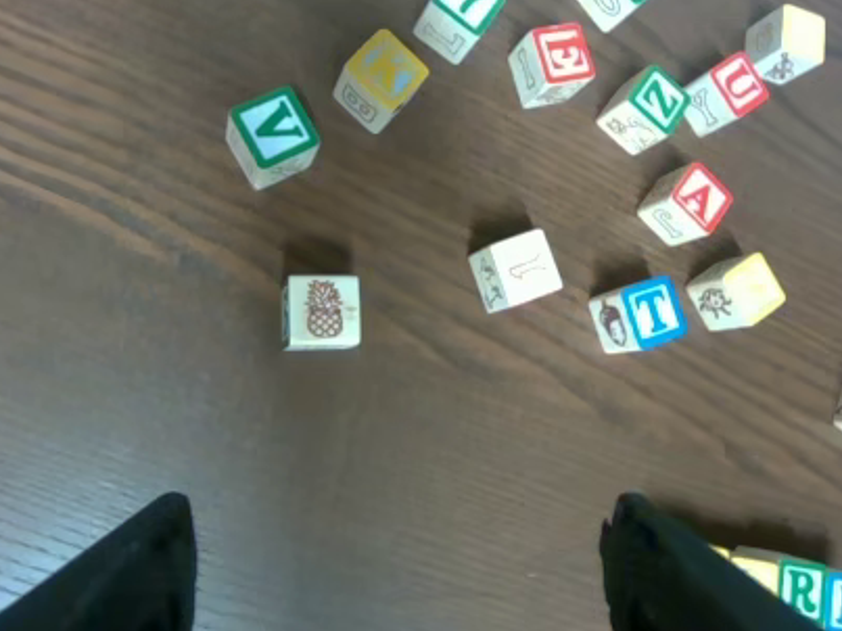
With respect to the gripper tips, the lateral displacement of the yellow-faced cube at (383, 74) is 0.5cm to the left.
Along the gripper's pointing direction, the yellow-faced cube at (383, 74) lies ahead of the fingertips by 25.2cm.
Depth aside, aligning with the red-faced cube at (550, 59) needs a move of 7.7cm to the right and 2.8cm up.
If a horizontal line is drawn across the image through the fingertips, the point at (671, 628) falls below it.
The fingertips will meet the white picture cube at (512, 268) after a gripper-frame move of 5.4cm to the right, 5.6cm down and 21.7cm forward.
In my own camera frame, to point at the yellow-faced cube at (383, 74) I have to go up.
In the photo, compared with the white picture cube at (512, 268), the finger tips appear lower.
